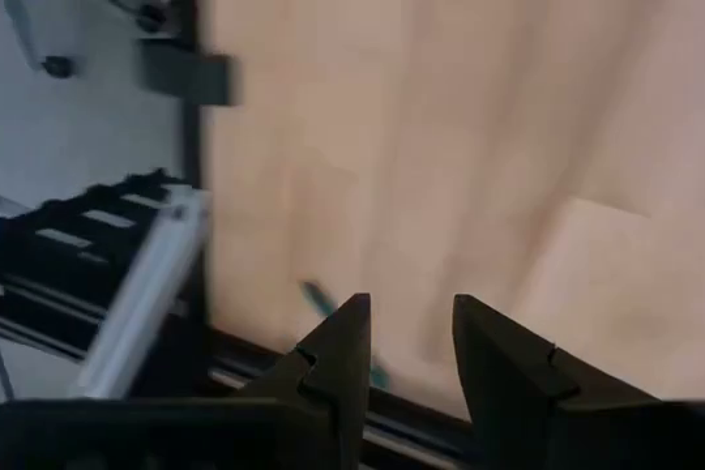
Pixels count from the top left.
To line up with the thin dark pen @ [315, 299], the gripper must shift left.
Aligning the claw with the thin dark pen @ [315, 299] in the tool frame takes 0.049 metres left and 0.074 metres down.
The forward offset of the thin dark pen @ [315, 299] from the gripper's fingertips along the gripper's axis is 0.139 metres.
